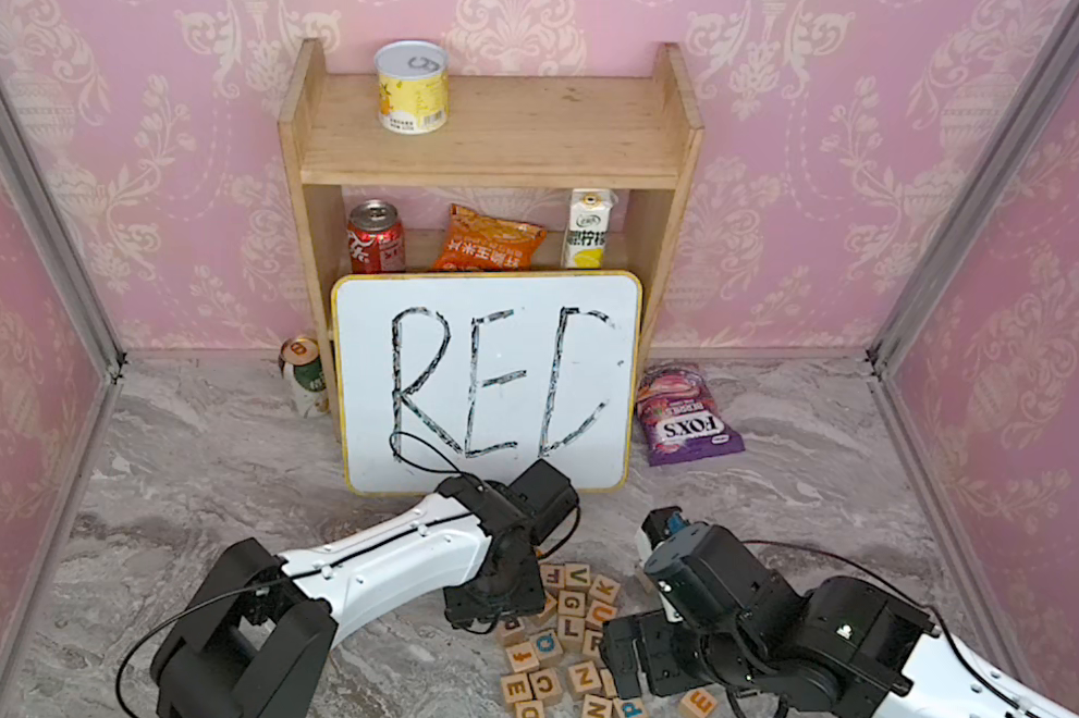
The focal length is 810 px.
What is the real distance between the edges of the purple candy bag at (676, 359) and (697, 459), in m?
0.15
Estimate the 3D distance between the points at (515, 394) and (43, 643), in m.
0.62
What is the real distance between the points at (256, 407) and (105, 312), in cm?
27.5
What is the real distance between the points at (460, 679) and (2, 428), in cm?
63.4
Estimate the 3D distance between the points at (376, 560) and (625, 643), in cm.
24.0
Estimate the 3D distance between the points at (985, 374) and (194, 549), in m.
1.04
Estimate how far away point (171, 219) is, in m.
1.08
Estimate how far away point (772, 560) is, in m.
1.01
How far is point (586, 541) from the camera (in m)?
1.02
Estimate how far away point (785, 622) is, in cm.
55.6
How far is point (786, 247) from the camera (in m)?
1.11
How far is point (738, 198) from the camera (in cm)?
105.3
